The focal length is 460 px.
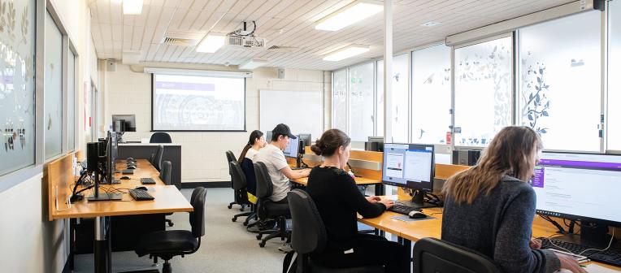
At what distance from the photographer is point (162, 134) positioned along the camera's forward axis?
27.1ft

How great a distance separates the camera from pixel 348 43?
716 centimetres

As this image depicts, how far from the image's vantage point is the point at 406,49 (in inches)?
306

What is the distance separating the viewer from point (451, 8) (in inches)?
203

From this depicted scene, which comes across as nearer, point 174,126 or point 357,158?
point 357,158

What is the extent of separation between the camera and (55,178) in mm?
2697

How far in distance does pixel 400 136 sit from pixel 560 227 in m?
5.76

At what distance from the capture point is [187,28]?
6086mm

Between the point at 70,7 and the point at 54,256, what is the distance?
1.95 meters

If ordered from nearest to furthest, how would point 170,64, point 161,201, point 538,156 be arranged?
point 538,156, point 161,201, point 170,64

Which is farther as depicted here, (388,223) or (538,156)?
(388,223)

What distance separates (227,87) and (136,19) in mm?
4281

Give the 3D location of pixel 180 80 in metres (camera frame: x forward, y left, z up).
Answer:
(9.46, 2.69, 1.15)

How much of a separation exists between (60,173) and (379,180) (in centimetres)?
288

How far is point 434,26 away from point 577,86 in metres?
1.86

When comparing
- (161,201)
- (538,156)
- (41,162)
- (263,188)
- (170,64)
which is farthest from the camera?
(170,64)

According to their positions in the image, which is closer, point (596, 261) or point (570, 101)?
point (596, 261)

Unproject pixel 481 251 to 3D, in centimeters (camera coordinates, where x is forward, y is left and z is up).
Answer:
(177, -66, -44)

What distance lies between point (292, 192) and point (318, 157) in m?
3.61

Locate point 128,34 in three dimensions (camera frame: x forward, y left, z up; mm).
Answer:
(6441, 2558, 1430)

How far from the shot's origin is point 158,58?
28.7ft

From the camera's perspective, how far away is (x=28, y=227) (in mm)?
2168

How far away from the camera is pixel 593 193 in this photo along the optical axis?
6.72 ft
